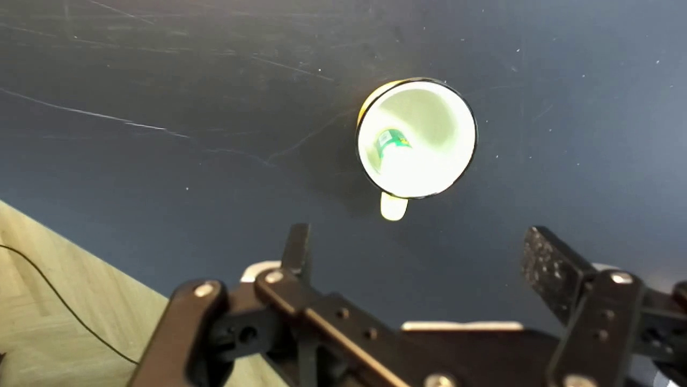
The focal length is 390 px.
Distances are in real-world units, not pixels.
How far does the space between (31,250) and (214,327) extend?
1.472m

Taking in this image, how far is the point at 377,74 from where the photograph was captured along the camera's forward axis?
37.2cm

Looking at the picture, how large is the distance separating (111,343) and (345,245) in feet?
4.236

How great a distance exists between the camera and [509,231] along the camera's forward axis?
429mm

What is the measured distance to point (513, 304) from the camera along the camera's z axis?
45.9 cm

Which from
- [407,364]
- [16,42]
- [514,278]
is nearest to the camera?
[407,364]

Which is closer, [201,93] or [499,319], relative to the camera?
[201,93]

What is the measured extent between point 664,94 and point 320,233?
36.8 centimetres

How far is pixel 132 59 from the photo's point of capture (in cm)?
36.5

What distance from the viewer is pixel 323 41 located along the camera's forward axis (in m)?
0.363

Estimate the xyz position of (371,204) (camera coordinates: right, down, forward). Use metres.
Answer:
(0.027, 0.010, 0.416)

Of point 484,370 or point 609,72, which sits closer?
point 484,370

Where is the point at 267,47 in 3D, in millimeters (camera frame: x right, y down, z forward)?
(-72, -137, 364)

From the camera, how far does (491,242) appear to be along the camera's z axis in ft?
1.419

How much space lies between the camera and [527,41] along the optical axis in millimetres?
365

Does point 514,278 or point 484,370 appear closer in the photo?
point 484,370

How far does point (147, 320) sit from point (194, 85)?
3.940 feet

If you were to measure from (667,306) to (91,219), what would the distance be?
18.48 inches

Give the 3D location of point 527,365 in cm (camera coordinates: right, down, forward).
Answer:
(3.9, 3.6, 8.4)

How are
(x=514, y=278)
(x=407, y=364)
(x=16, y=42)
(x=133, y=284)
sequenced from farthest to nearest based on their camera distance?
1. (x=133, y=284)
2. (x=514, y=278)
3. (x=16, y=42)
4. (x=407, y=364)

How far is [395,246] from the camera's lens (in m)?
0.433

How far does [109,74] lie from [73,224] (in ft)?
0.542

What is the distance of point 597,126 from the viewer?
0.393 metres
